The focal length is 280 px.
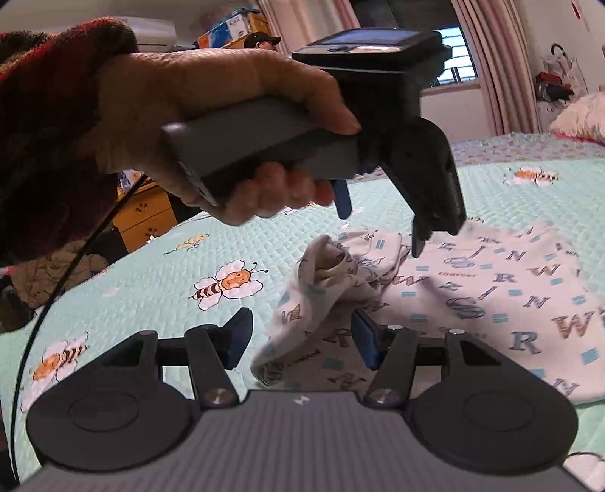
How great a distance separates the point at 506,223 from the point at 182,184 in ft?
1.28

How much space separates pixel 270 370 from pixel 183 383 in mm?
84

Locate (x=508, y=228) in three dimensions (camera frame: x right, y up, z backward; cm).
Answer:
(27.7, 2.3, -30.6)

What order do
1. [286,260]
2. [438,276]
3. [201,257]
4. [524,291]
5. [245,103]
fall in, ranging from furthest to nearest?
[201,257] > [286,260] > [438,276] > [524,291] > [245,103]

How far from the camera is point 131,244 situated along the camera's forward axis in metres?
1.30

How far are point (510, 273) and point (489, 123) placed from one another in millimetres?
2259

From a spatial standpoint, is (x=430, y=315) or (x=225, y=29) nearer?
(x=430, y=315)

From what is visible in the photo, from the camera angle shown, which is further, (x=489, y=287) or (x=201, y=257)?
(x=201, y=257)

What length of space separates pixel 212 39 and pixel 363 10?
5.731ft

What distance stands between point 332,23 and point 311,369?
2.58 m

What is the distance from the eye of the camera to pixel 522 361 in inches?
5.24

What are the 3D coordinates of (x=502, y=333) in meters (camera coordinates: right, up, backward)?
(0.147, -0.065, -0.162)

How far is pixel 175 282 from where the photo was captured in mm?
467

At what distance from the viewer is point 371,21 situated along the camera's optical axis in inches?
92.74

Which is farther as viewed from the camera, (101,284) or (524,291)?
(101,284)

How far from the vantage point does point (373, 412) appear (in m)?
0.05

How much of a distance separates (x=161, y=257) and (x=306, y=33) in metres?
2.30

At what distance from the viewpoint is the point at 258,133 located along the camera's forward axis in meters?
0.11

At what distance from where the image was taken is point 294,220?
62.0 centimetres

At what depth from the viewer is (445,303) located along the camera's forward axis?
0.22m

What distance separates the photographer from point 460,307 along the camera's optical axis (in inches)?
8.10

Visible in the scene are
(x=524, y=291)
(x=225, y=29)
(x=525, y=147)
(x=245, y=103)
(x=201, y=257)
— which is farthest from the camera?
(x=225, y=29)

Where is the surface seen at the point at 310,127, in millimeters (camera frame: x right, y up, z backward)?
(3, 54, -121)
